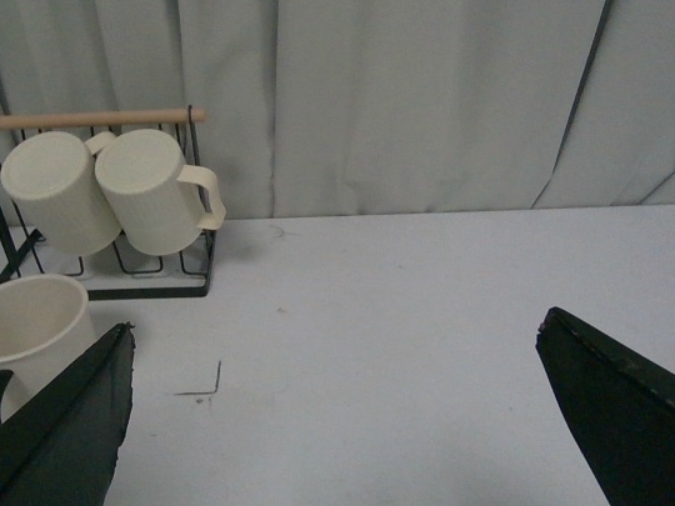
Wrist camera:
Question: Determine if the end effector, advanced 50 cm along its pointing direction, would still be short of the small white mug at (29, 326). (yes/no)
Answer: no

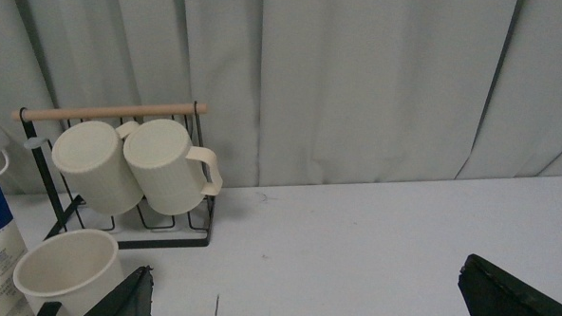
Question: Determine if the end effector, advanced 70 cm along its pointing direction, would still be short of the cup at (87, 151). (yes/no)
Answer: no

